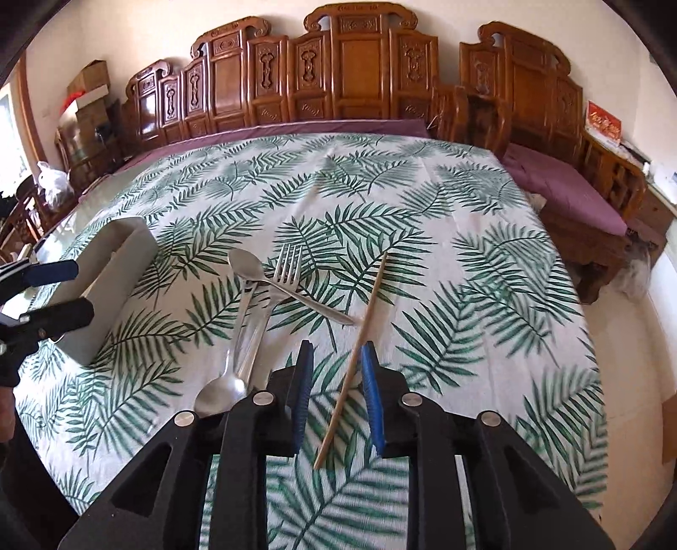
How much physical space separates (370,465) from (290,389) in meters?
0.104

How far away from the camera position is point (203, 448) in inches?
2.51

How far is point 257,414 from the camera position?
72 millimetres

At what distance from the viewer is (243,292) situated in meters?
0.244

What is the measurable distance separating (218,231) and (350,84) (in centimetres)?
106.5

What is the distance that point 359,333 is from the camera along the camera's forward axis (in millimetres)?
208

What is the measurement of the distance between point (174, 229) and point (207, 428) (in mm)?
351

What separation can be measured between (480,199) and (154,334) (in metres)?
0.455

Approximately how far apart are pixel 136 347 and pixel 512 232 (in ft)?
1.523

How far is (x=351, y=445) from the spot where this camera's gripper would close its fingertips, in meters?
0.075

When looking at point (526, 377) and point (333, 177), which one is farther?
point (333, 177)

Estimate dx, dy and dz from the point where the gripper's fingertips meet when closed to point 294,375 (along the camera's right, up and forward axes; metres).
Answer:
(-0.018, 0.001, -0.032)

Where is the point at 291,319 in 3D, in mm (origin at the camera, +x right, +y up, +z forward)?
(-39, -29, 221)

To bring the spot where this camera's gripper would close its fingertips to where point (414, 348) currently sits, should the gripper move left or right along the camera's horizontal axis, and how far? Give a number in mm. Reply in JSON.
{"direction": "right", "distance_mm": 61}

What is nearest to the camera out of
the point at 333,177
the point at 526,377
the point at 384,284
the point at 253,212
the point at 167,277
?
the point at 526,377

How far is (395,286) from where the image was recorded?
0.782ft

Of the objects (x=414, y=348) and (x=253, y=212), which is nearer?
(x=414, y=348)

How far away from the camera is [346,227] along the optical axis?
0.298 metres

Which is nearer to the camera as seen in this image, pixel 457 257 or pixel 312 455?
pixel 312 455

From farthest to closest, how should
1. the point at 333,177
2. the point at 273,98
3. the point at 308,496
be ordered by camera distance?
the point at 273,98 > the point at 333,177 > the point at 308,496

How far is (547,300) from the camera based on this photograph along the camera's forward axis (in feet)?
0.695

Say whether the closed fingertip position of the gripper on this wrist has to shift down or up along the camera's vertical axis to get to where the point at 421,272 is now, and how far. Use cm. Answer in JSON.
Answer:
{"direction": "up", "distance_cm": 5.0}

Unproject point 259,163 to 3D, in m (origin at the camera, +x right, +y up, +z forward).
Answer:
(-0.153, 0.241, 0.459)

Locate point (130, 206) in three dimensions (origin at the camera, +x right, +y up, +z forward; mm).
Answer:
(-465, 179, 431)

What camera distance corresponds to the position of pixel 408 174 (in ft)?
1.262

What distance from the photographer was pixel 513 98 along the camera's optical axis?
747 mm

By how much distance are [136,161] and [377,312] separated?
70.73 inches
